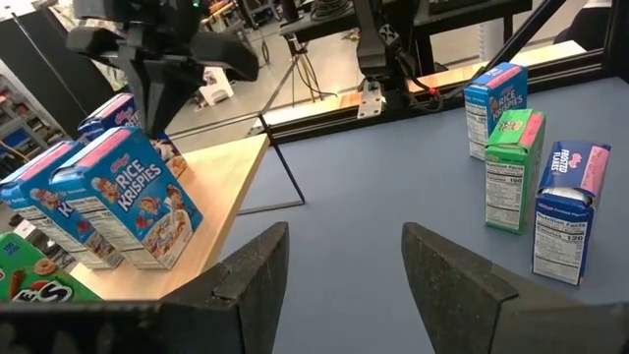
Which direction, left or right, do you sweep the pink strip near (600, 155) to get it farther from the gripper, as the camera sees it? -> right
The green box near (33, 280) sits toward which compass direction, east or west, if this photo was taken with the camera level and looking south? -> east
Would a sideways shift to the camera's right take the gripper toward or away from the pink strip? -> toward
